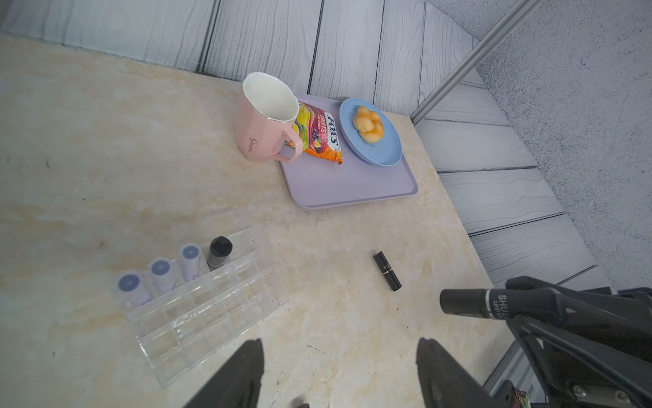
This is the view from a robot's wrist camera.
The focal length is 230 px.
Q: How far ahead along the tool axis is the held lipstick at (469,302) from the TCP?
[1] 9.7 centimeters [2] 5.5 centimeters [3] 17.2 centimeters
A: [2] 5.5 centimeters
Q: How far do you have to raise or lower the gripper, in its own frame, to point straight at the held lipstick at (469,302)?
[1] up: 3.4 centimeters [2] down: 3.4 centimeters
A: [2] down: 3.4 centimeters
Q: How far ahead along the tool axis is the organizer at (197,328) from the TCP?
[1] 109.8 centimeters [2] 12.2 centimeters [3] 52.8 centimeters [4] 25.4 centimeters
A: [2] 12.2 centimeters
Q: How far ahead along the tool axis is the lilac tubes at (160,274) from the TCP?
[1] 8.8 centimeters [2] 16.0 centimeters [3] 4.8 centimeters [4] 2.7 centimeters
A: [1] 8.8 centimeters
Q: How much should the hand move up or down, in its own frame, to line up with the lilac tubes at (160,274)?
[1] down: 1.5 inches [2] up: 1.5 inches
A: [1] down: 1.5 inches
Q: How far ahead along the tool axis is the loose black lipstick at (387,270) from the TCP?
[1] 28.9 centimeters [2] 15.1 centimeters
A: [1] 28.9 centimeters
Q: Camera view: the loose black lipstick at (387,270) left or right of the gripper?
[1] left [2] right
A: [2] right
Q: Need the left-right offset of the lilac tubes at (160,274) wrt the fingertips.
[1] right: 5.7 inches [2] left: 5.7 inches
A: [2] left: 5.7 inches
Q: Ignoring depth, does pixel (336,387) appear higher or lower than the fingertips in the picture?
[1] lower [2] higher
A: [1] lower
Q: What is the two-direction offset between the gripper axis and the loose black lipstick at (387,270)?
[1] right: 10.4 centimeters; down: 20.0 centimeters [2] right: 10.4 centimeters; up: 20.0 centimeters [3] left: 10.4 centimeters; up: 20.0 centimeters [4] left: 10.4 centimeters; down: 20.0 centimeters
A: [1] right: 10.4 centimeters; down: 20.0 centimeters
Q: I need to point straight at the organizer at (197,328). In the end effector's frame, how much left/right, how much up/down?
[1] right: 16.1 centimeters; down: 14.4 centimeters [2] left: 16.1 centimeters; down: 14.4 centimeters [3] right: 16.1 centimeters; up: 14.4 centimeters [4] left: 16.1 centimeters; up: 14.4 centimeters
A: [2] left: 16.1 centimeters; down: 14.4 centimeters
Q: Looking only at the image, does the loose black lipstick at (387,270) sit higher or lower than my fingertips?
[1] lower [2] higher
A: [2] higher
